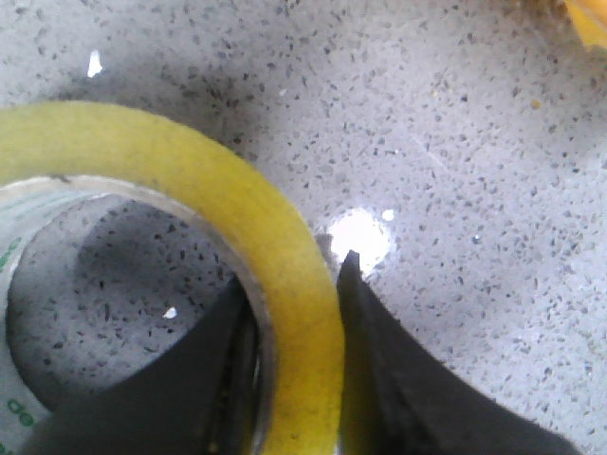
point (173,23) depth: 14.1cm
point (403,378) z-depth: 7.3cm
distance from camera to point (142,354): 14.2cm
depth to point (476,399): 7.0cm
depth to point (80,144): 9.4cm
